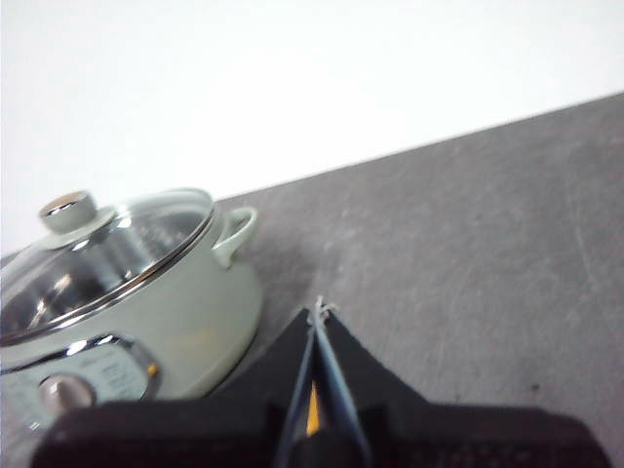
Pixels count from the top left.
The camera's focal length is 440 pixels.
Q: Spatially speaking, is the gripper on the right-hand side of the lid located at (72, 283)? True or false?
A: true
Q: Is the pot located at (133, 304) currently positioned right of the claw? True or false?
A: false
